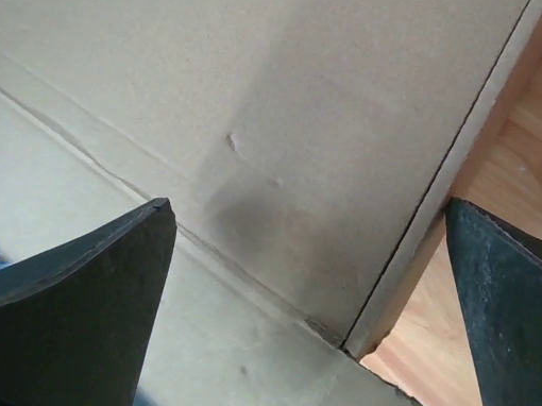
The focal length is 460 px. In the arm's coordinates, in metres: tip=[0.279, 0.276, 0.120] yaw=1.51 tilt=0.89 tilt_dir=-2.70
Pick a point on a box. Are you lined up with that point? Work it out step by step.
Box: at (254, 63)
Going straight down, the gripper lands at: (296, 209)
Offset right in the picture ≈ -0.024 m
Offset up in the picture ≈ 0.050 m
Picture right, in the arm's axes = (cos(yaw), sin(yaw)) = (cos(1.51), sin(1.51)) = (0.061, 0.998)
Picture up, in the arm's axes = (-sin(yaw), cos(yaw)) = (-0.998, 0.061)
Move = offset right * picture right + offset up * picture up = -0.024 * (0.061, 0.998) + 0.050 * (-0.998, 0.061) = (-0.051, -0.021) m
Goal = tip + move = (0.279, 0.276) + (-0.051, -0.021) = (0.228, 0.255) m
Length of the move = sqrt((-0.051)^2 + (-0.021)^2) = 0.055 m
Lined up (within 0.02 m)? 0.055 >= 0.02, so no
